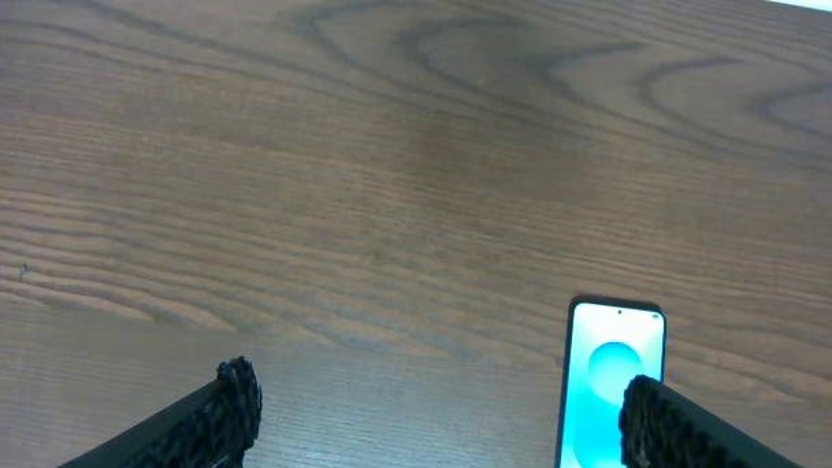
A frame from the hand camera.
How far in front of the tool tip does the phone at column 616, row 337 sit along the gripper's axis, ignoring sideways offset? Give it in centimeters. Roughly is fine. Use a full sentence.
Depth-wise, along the approach, the phone at column 616, row 337 lies in front of the fingers by 21 cm.
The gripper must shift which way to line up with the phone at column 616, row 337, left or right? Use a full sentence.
Measured against the claw, the phone at column 616, row 337 lies right.
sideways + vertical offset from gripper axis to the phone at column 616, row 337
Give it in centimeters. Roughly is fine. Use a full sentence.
Aligning the claw with the phone at column 616, row 337 in gripper coordinates takes 14 cm right and 14 cm down.
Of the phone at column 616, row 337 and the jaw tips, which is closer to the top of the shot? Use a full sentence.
The phone at column 616, row 337 is nearer the top of the shot than the jaw tips.
